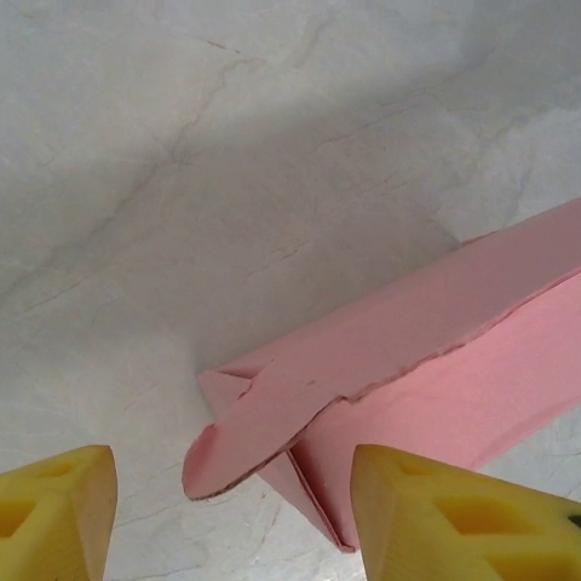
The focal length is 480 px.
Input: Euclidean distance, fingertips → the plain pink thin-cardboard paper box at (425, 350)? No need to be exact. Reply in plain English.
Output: About 43 millimetres from the plain pink thin-cardboard paper box at (425, 350).
